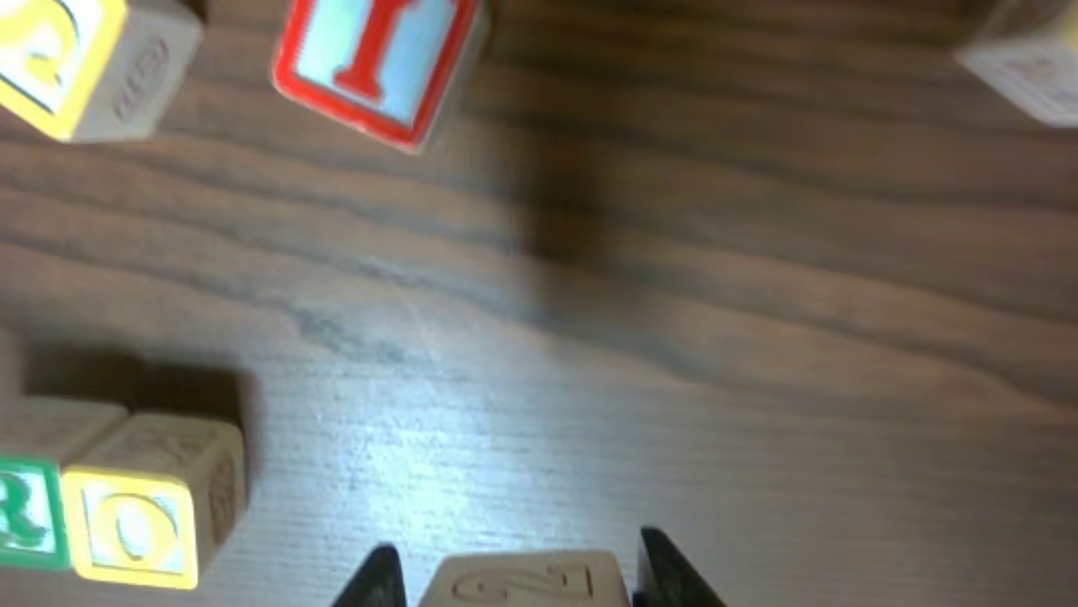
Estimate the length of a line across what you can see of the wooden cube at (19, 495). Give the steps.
Actual size: about 4.1 cm
Endpoints: (12, 563), (31, 399)
Size in the image = sqrt((31 - 12)^2 + (563 - 399)^2) = 165 px
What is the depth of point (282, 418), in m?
0.170
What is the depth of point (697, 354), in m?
0.161
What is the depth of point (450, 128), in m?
0.145
